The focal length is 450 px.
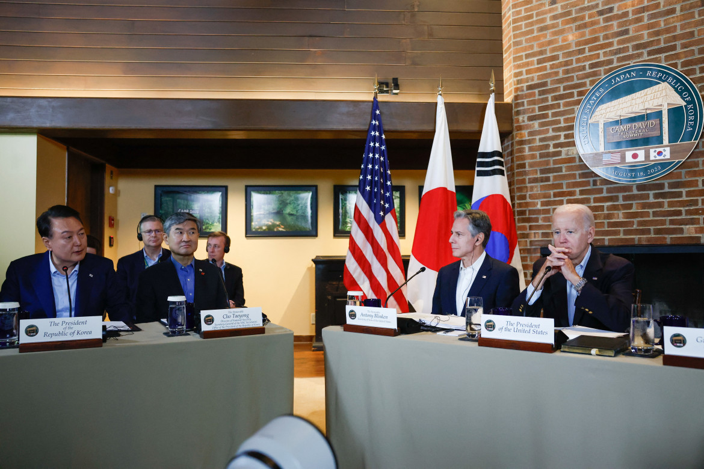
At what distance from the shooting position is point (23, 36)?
4168 millimetres

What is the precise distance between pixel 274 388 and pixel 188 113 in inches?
111

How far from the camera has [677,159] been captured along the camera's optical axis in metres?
3.20

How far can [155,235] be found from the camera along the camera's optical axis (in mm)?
3350

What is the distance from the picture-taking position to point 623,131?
338cm

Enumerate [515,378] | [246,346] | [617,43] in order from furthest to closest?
[617,43]
[246,346]
[515,378]

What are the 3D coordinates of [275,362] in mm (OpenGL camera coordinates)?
(-322, -540, -1905)

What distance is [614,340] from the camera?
148cm

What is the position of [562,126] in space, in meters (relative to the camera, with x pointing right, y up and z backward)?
(1.70, 0.87, -3.66)

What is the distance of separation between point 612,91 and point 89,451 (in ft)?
12.8

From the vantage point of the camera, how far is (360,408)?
185 cm

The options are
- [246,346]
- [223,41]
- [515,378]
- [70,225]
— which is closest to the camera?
[515,378]

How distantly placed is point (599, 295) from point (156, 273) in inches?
88.9

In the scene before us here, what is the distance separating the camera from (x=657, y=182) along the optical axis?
3289mm

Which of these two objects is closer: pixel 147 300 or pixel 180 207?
pixel 147 300

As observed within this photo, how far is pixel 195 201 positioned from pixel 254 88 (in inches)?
66.2

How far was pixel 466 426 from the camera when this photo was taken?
157 cm

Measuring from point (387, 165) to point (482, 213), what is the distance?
1415mm

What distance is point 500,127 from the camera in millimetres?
3928

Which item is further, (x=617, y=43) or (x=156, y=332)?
(x=617, y=43)

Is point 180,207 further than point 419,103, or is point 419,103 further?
point 180,207

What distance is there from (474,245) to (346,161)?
3.00 meters

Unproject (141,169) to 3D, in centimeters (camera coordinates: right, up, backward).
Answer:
(-244, 75, -526)
